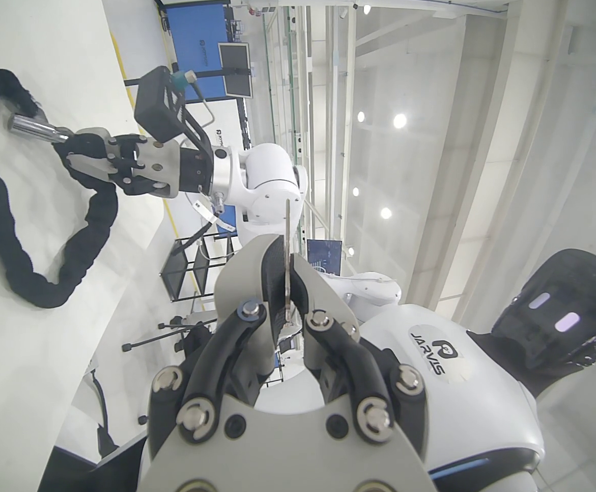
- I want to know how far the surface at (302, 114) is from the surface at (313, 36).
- 1.36 metres
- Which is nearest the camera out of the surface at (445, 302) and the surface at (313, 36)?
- the surface at (313, 36)
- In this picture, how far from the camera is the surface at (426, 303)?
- 5.82 metres
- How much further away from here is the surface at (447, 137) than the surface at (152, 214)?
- 3.73 metres
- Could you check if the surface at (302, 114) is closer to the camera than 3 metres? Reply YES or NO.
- NO
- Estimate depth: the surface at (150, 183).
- 0.28 metres
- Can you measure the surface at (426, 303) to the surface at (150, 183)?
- 6.58 metres
